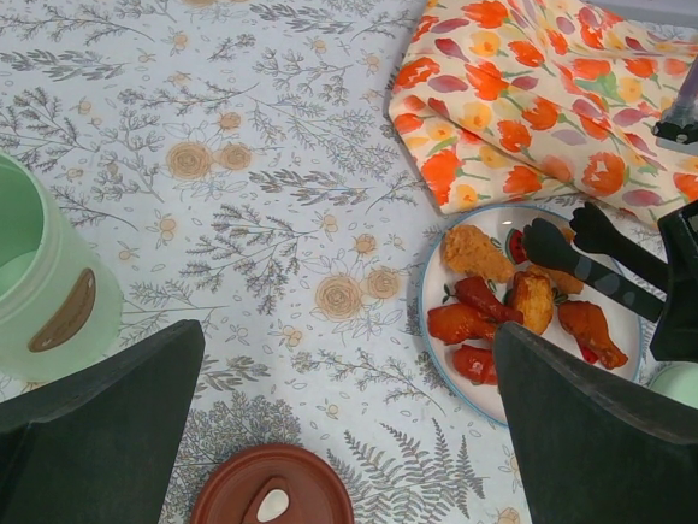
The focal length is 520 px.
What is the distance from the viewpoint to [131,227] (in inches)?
17.08

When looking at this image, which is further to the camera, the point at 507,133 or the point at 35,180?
the point at 507,133

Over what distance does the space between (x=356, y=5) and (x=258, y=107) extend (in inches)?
7.03

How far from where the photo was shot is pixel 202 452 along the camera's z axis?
38.0 centimetres

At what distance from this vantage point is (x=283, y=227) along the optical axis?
1.494 feet

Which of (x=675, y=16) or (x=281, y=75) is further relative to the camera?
(x=675, y=16)

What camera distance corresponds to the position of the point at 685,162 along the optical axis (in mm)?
498

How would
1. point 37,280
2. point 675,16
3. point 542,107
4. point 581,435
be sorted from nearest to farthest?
point 581,435 → point 37,280 → point 542,107 → point 675,16

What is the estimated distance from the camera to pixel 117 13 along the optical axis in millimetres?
511

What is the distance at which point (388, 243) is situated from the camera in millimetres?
466

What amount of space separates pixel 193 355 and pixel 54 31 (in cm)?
48.7

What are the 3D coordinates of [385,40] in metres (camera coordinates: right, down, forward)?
(0.040, -0.237, 0.554)

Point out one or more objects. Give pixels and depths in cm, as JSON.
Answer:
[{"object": "dark red lid", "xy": [271, 518], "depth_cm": 35.3}, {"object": "orange flower cloth", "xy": [554, 78], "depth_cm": 48.6}, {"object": "chunks", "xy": [518, 301], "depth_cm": 43.6}]

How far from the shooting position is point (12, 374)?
0.348 meters

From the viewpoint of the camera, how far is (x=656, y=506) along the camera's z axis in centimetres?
7.0

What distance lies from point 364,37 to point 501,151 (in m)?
0.190

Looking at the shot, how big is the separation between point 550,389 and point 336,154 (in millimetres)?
409

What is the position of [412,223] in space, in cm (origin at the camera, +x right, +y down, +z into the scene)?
(5.9, -3.5, 47.7)
